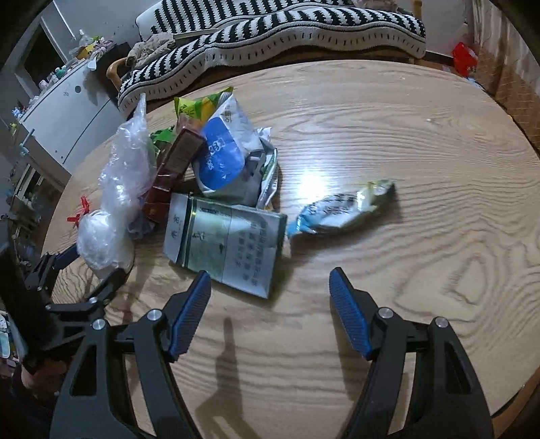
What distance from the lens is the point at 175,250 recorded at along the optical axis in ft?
0.510

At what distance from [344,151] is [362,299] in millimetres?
143

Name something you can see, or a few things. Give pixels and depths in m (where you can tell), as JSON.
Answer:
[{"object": "striped sofa", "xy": [286, 30]}, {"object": "crumpled blue-white wrapper", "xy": [338, 211], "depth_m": 0.137}, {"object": "round wooden table", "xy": [388, 134], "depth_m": 0.178}, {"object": "blue-and-white pouch", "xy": [222, 158], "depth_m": 0.152}, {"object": "clear plastic bag", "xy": [125, 175]}, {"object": "flat grey-green packet", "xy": [229, 243], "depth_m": 0.137}]

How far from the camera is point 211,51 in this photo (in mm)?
637

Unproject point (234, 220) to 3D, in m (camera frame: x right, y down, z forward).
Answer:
(-0.024, 0.000, 0.135)

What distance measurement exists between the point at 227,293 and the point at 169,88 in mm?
1043

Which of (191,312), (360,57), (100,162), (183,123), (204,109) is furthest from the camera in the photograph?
(360,57)

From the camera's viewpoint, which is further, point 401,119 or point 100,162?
point 100,162

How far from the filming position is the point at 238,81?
1.033ft

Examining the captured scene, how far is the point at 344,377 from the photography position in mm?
100

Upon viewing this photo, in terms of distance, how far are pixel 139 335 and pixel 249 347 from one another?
0.087 meters

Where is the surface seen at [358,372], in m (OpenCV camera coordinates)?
(0.057, 0.099, 0.099)

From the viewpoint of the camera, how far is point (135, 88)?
724 millimetres

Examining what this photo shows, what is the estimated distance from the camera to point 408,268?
0.399 ft

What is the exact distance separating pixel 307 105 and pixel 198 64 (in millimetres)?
806

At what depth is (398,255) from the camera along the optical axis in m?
0.128

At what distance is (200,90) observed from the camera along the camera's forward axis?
341 mm

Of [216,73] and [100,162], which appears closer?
[100,162]
